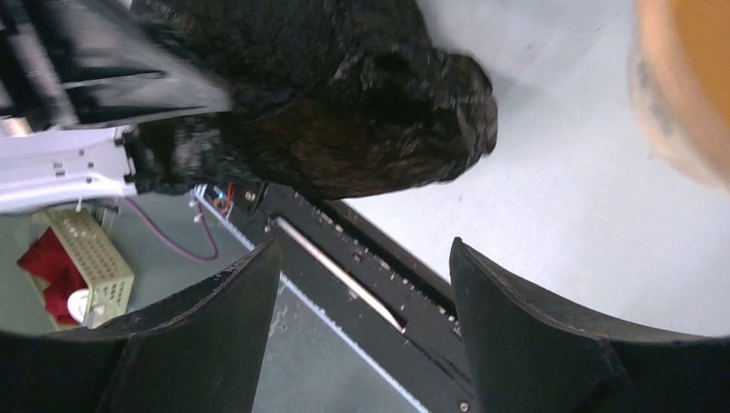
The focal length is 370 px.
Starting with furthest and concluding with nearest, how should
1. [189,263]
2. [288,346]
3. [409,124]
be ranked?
[189,263] > [288,346] > [409,124]

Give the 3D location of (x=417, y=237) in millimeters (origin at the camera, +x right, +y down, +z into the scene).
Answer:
(57, 36, 434)

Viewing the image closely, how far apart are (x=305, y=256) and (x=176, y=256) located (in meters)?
0.309

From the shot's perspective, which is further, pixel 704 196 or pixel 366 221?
pixel 366 221

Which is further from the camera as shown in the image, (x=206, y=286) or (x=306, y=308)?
(x=306, y=308)

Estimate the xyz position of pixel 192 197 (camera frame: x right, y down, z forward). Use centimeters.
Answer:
(-30.3, -1.6, 63.7)

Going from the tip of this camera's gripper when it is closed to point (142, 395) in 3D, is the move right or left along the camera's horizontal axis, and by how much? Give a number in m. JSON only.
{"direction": "left", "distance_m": 0.035}

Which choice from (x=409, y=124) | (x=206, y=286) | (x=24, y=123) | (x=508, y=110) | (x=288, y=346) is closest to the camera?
(x=206, y=286)

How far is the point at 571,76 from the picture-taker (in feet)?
1.111

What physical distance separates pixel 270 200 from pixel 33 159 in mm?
268

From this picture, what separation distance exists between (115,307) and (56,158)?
46.5 centimetres

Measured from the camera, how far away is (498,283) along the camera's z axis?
9.8 cm

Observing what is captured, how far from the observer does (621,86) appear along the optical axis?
12.60 inches

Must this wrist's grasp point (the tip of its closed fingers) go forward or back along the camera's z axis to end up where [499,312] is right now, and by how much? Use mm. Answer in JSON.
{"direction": "back", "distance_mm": 55}

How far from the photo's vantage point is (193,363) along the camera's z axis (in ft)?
0.241

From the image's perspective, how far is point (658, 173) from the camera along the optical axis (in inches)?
12.34

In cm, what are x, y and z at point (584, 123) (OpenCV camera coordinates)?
(19.8, -7.6, 33.7)

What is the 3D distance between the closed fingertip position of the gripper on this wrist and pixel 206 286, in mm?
67

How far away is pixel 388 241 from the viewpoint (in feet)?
1.489

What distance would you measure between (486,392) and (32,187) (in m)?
0.494

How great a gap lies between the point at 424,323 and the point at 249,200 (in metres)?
0.313

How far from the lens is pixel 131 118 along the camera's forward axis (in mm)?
209

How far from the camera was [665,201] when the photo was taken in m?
0.313

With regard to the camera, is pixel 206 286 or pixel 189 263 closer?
pixel 206 286

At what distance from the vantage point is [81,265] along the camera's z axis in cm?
69.8

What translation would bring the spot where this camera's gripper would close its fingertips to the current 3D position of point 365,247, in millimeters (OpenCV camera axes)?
(-2, 35, 322)

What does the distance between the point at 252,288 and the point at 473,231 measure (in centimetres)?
32.4
